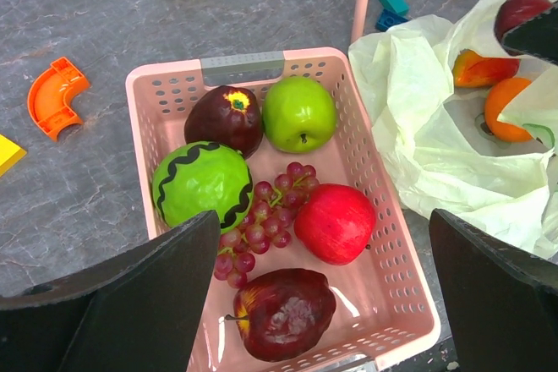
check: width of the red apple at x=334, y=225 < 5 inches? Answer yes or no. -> Yes.
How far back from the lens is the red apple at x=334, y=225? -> 12.7 inches.
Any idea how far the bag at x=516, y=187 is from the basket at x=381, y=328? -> 7.3 inches.
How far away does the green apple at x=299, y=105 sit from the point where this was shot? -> 13.8 inches.
